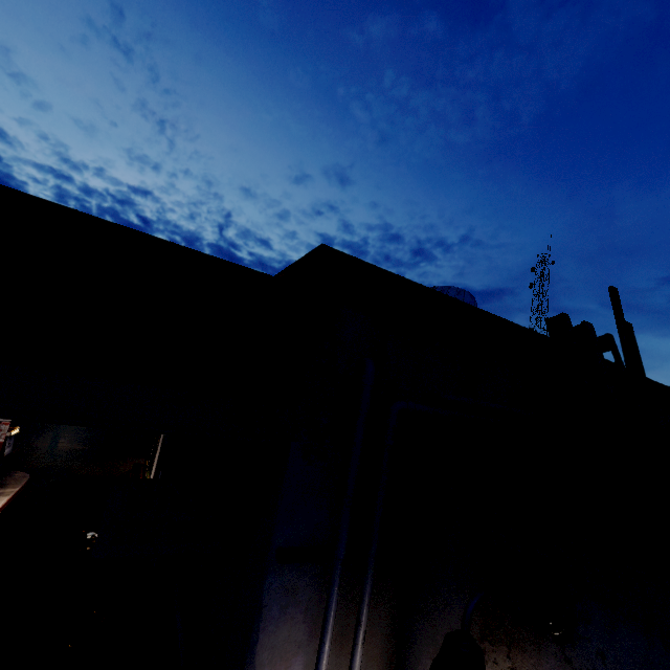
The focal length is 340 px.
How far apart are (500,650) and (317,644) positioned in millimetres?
868

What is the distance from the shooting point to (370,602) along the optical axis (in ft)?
5.63

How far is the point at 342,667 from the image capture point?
176 centimetres

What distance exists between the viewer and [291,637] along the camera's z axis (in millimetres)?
1639

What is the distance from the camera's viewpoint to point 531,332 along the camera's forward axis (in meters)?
2.60

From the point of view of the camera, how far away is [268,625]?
1.59 metres

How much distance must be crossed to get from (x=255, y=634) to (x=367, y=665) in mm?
734

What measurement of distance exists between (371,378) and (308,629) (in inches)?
50.9

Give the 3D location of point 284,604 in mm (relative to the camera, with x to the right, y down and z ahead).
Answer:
(-247, 1313, 1632)

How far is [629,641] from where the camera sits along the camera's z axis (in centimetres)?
113

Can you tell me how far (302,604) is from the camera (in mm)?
1674

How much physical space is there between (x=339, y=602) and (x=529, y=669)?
0.87 m

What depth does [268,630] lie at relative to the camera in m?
1.59

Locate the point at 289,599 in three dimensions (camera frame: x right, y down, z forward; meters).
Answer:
(-0.22, 1.30, 1.65)

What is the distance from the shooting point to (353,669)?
1.66 meters

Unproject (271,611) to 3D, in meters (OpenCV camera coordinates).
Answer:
(-0.30, 1.32, 1.60)

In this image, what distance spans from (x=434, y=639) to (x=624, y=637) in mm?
938
